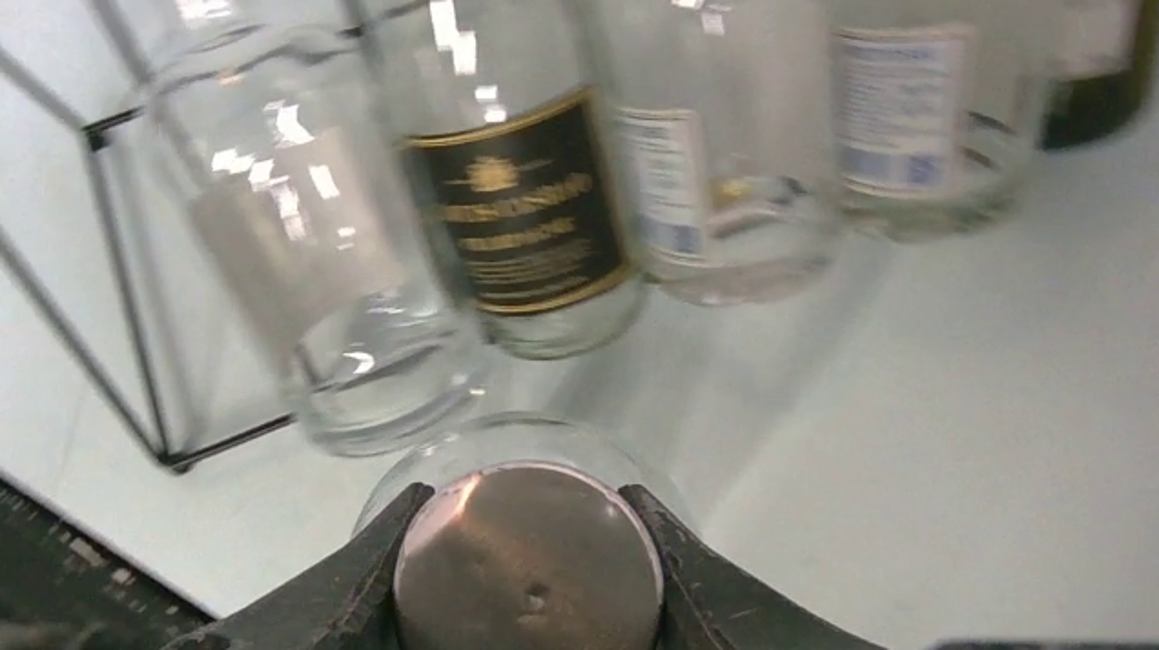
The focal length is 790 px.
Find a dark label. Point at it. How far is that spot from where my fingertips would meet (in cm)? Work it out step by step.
Where the fingertips would meet: pixel (525, 503), depth: about 14.9 cm
Dark label: pixel (525, 208), depth: about 30.1 cm
Forward = object depth - fingertip depth = 30.1 - 14.9 = 15.2 cm
Right of the fingertips: about -0.1 cm
Down from the fingertips: about -9.5 cm
Straight-line distance = sqrt(forward^2 + right^2 + down^2) = sqrt(15.2^2 + (-0.1)^2 + (-9.5)^2) = 17.9 cm
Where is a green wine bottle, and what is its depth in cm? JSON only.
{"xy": [1105, 97], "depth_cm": 35.1}
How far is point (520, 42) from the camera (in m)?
0.28
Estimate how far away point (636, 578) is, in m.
0.10
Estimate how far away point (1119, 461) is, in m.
0.37
